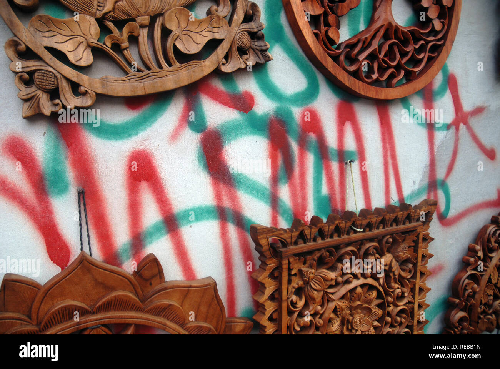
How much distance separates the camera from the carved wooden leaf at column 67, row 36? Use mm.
Around 734 mm.

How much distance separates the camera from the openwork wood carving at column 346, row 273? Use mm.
Around 930 mm.

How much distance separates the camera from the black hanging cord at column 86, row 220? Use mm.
Around 766 mm.

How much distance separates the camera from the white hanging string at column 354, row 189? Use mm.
Around 990 mm.

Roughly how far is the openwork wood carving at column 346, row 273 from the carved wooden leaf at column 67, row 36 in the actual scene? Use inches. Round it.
About 24 in.

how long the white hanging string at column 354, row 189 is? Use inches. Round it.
Somewhere around 5 in.

